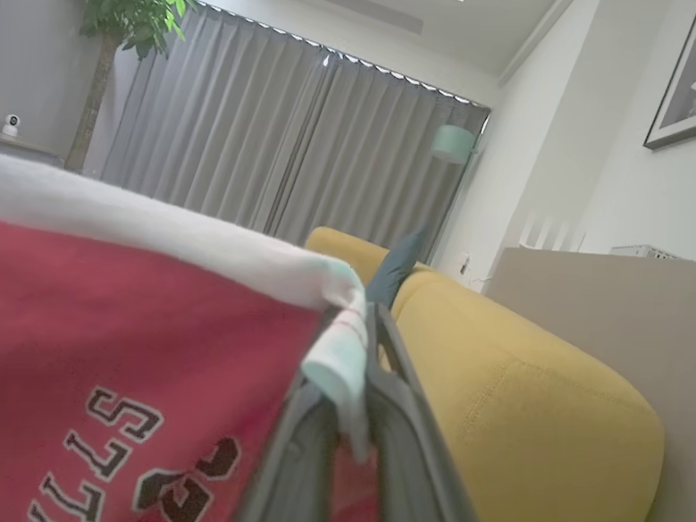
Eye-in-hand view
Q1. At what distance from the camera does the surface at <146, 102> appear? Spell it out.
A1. Thirteen feet.

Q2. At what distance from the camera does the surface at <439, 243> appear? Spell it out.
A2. Twelve feet.

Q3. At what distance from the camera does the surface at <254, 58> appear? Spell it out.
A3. Thirteen feet.

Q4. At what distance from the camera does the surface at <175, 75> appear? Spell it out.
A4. Thirteen feet.

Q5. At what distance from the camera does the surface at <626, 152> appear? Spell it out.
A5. Six feet.

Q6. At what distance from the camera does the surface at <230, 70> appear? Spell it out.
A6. Thirteen feet.

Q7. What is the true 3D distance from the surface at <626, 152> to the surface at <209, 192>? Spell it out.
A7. Eleven feet.

